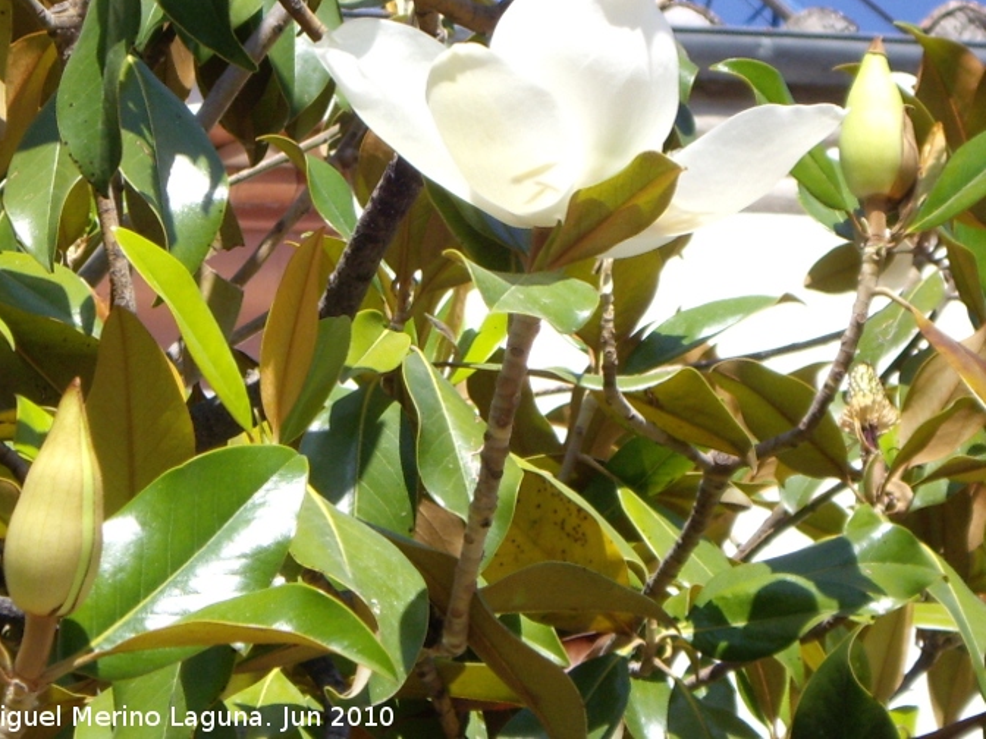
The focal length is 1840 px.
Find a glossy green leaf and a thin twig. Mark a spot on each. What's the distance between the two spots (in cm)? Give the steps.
Glossy green leaf: pixel (273, 625), depth: about 76.1 cm
Thin twig: pixel (487, 478), depth: about 80.9 cm
Gap across the image: about 10.7 cm
Depth gap = 80.9 - 76.1 = 4.8 cm
Total distance = sqrt(gap across the image^2 + depth gap^2) = sqrt(10.7^2 + 4.8^2) = 11.7 cm
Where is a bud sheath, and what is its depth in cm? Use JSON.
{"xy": [56, 519], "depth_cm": 72.4}
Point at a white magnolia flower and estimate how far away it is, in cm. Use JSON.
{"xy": [564, 103], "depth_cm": 74.0}
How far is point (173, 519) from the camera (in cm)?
82.9
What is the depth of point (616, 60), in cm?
73.4
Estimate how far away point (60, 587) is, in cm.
73.2
